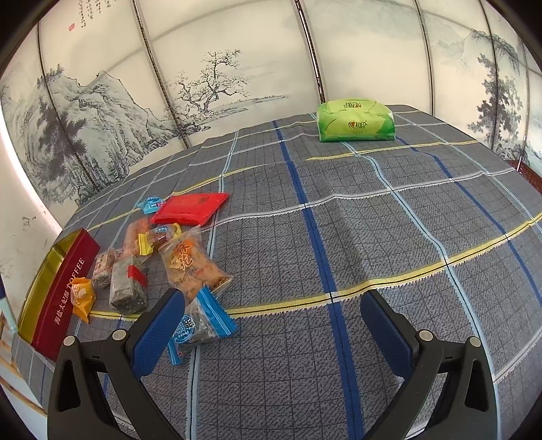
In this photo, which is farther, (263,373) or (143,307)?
(143,307)

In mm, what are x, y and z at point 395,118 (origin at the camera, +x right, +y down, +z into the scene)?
(290, -260, 376)

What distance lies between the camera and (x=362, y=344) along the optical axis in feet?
0.354

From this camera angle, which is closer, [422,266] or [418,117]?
[422,266]

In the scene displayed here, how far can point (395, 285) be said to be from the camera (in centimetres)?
12.9

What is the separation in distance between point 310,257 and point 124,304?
182mm

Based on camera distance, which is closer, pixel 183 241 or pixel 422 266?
pixel 422 266

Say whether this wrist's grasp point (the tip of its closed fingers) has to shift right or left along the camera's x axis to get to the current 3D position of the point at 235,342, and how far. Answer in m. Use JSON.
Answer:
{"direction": "left", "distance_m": 0.027}

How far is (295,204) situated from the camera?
22.6 centimetres

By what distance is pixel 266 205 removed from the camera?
23.6 centimetres

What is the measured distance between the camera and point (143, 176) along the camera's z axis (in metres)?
0.492

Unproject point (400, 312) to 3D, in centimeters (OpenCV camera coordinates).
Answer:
(8.7, 5.6, 11.4)

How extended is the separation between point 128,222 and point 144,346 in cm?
33.2

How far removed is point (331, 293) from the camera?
0.141 m

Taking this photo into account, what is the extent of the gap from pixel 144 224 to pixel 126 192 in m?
0.293

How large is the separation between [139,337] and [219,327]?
7.3cm

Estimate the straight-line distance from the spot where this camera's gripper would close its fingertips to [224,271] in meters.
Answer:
0.058

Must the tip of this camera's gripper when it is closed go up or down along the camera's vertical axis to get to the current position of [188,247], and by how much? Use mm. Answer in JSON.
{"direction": "up", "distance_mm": 20}

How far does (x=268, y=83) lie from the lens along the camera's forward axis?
0.540 m

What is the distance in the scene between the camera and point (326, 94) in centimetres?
56.1

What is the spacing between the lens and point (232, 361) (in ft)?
0.395

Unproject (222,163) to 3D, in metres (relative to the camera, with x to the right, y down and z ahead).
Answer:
(-0.093, -0.124, 0.370)

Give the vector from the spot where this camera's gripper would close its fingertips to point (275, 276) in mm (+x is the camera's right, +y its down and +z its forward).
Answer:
(2, 1, 36)

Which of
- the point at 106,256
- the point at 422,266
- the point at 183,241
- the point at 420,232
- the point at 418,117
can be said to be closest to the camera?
the point at 422,266

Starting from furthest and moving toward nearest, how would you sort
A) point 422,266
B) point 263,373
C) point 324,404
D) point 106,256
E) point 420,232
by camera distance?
point 106,256 > point 420,232 > point 422,266 > point 263,373 > point 324,404

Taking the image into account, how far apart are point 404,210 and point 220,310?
0.191 m

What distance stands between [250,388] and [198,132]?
734 mm
